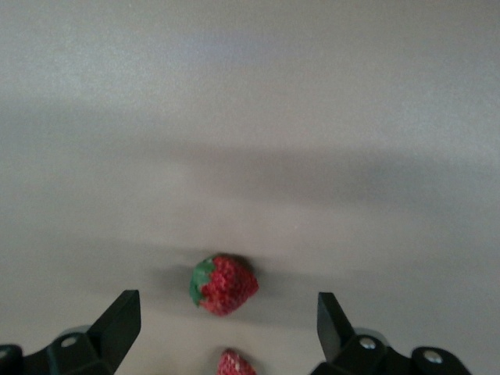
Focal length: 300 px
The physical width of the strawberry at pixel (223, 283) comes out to 3.3 cm.
